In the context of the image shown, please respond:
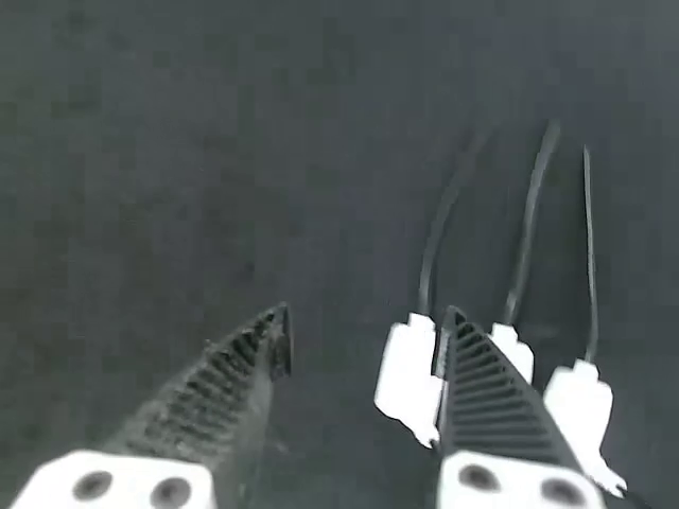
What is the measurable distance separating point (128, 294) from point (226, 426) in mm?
204

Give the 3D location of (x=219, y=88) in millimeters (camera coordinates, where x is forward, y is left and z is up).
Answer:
(280, 66, 92)

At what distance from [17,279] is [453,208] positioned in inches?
9.82

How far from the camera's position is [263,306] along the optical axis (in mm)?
275

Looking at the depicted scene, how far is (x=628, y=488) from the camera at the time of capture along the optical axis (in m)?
0.291

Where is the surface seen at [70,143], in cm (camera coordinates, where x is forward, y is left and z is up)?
(27.2, 14.8, 5.8)

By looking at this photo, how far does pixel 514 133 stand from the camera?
0.293 meters

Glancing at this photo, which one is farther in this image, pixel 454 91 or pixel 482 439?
pixel 454 91

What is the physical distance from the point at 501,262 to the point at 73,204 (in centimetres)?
24.9

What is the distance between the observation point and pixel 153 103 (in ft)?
0.908

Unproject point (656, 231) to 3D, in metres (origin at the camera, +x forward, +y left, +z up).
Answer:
(0.305, -0.203, 0.010)

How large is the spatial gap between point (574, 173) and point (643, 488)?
196 millimetres

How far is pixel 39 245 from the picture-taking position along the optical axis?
26.7cm

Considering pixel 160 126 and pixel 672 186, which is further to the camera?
pixel 672 186

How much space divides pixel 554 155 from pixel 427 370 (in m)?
0.151

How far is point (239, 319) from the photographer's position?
273 millimetres

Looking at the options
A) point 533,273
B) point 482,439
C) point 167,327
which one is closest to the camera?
point 482,439

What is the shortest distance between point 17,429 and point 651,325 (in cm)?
37.4

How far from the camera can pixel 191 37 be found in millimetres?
280

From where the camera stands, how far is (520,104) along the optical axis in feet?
0.965

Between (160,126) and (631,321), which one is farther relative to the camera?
(631,321)

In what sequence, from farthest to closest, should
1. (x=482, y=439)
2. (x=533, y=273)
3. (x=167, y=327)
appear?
(x=533, y=273), (x=167, y=327), (x=482, y=439)

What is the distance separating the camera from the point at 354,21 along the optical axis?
28.8cm
